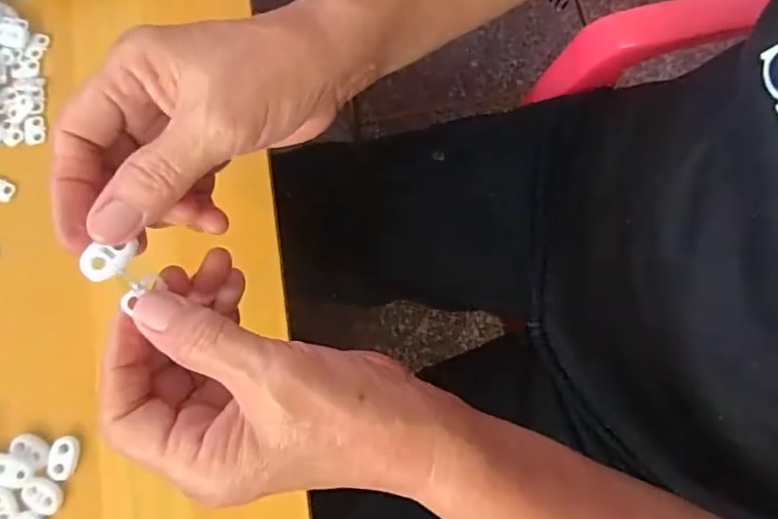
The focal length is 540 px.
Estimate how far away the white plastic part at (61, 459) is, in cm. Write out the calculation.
Edge pixels: (69, 435), (56, 482)
Physical size ≈ 2.7 cm
Size in the image = √((69 - 56)² + (482 - 435)²) = 49 px
Distance from the camera = focal length × physical size / size in the image = 540 × 2.7 / 49 = 29.8 cm
